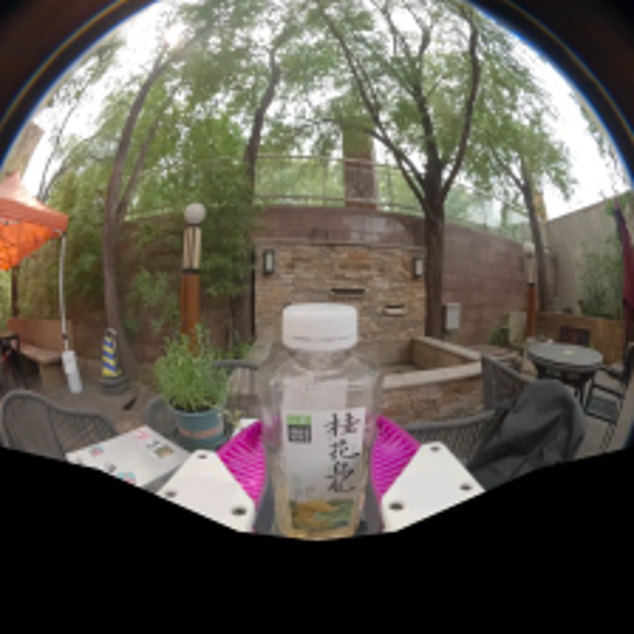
* **point (241, 117) distance to camera:** 2.56 meters.
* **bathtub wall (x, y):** Not in the image.
* **brick wall pixel:** (355, 270)
